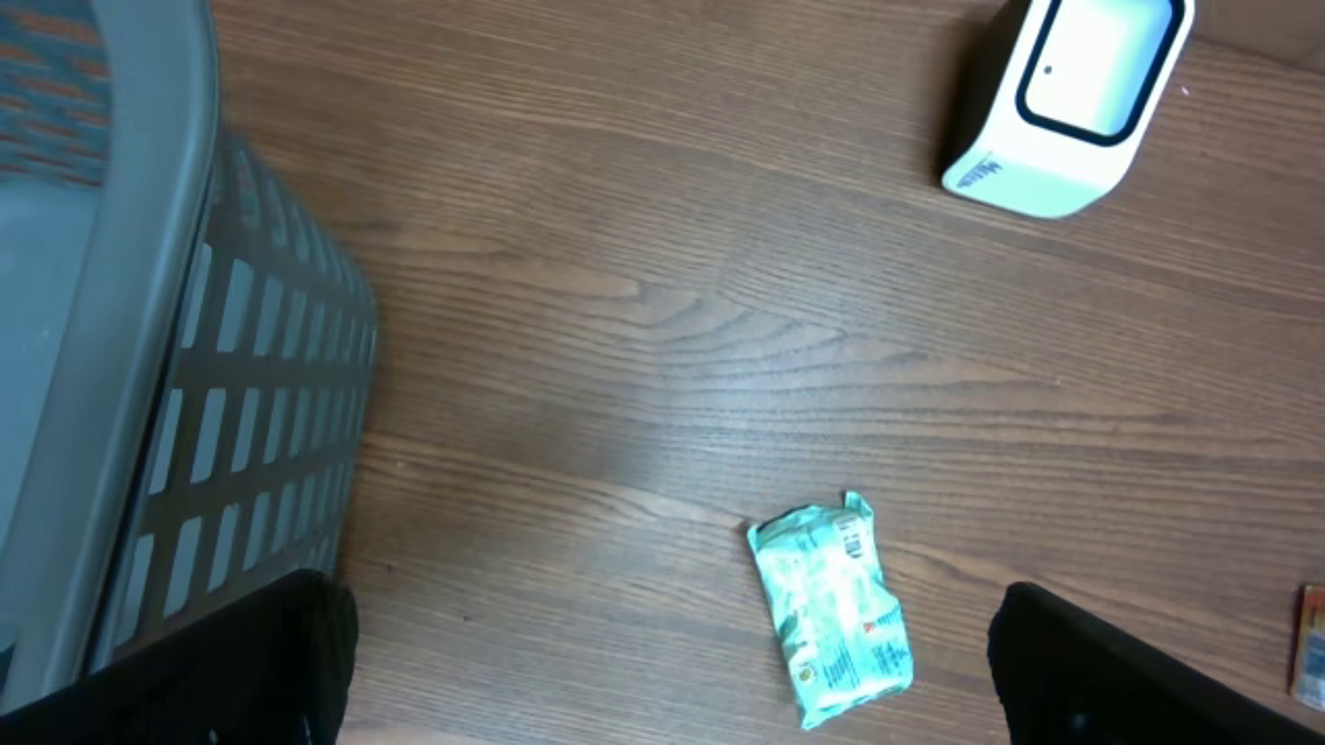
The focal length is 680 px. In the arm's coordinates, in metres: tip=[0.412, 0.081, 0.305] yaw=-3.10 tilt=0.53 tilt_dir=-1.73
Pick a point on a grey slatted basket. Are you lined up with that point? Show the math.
Grey slatted basket: pixel (214, 524)
Spot straight below the gripper: (603, 460)
Gap right in the picture ≈ -0.119 m
Gap up in the picture ≈ -0.006 m
Picture right, in the arm's axes = (cos(yaw), sin(yaw)) = (cos(-3.10), sin(-3.10)) = (-0.999, -0.042)
Picture up, in the arm's axes = (-sin(yaw), cos(yaw)) = (0.042, -0.999)
Move = gap right × picture right + gap up × picture up = -0.119 × (-0.999, -0.042) + (-0.006) × (0.042, -0.999) = (0.119, 0.011) m
New position = tip + move = (0.412, 0.081) + (0.119, 0.011) = (0.531, 0.092) m
Length of the move = √(0.119² + 0.011²) = 0.120 m
Lined up (within 0.02 m)? 0.120 ≥ 0.02, so no
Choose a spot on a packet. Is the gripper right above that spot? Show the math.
Packet: pixel (835, 609)
Spot straight below the gripper: (603, 460)
Gap right in the picture ≈ 0.133 m
Gap up in the picture ≈ -0.084 m
Picture right, in the arm's axes = (cos(yaw), sin(yaw)) = (cos(-3.10), sin(-3.10)) = (-0.999, -0.042)
Picture up, in the arm's axes = (-sin(yaw), cos(yaw)) = (0.042, -0.999)
Move = gap right × picture right + gap up × picture up = 0.133 × (-0.999, -0.042) + (-0.084) × (0.042, -0.999) = (-0.136, 0.078) m
New position = tip + move = (0.412, 0.081) + (-0.136, 0.078) = (0.276, 0.159) m
Length of the move = √((-0.136)² + 0.078²) = 0.157 m
Lined up (within 0.02 m)? 0.157 ≥ 0.02, so no
